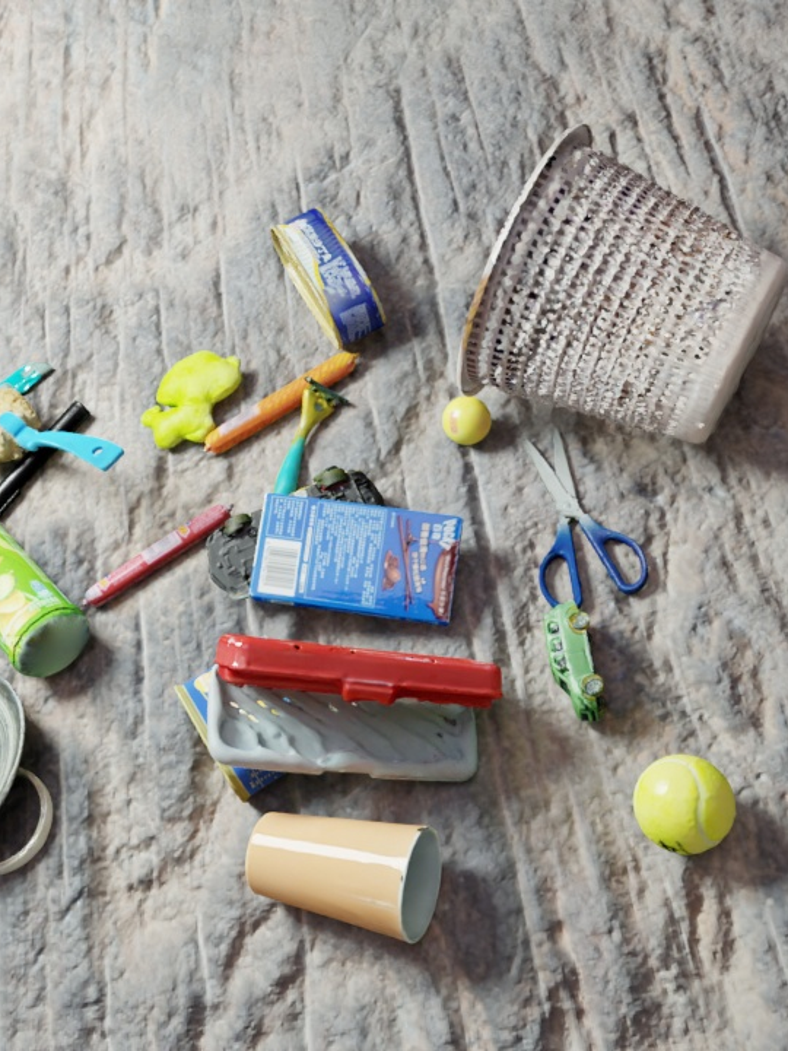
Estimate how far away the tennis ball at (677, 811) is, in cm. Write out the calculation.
Edge pixels: (633, 804), (736, 804)
Real size ≈ 6.9 cm
Size in pixels = 736 − 633 = 103 px
Focal length ≈ 1340 px
Distance = focal length × real size ÷ size in pixels = 1340 × 6.9 ÷ 103 = 89.8 cm
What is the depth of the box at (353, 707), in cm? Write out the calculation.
Edge pixels: (214, 667), (501, 696)
Real size ≈ 20.5 cm
Size in pixels = √((501 − 214)² + (696 − 667)²) = 288 px
Distance = focal length × real size ÷ size in pixels = 1340 × 20.5 ÷ 288 = 95.4 cm
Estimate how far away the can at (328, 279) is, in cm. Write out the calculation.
Edge pixels: (290, 219), (367, 337)
Real size ≈ 12.7 cm
Size in pixels = √((367 − 290)² + (337 − 219)²) = 141 px
Distance = focal length × real size ÷ size in pixels = 1340 × 12.7 ÷ 141 = 120.7 cm
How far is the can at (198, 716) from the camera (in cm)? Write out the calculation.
Edge pixels: (189, 679), (263, 790)
Real size ≈ 10.1 cm
Size in pixels = √((263 − 189)² + (790 − 679)²) = 133 px
Distance = focal length × real size ÷ size in pixels = 1340 × 10.1 ÷ 133 = 101.8 cm
